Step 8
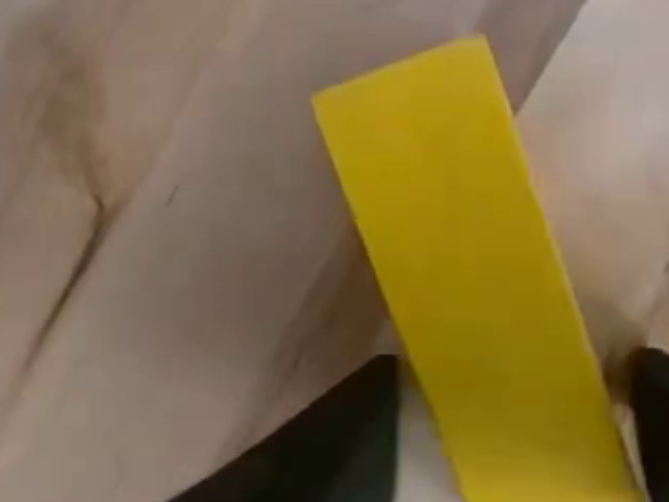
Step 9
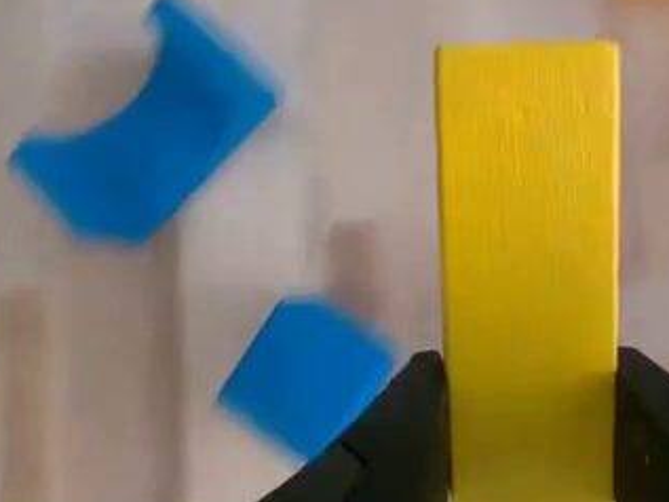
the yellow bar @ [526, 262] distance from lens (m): 0.085
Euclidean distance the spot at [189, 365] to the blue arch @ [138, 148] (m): 0.063
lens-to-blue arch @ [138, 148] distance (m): 0.204
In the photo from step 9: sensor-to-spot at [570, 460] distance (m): 0.088
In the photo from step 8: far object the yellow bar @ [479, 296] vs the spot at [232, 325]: spot at [232, 325]
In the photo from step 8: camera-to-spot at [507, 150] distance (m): 0.087
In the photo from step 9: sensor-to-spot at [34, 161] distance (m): 0.192
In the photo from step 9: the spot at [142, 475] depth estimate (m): 0.210
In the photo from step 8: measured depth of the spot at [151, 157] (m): 0.112
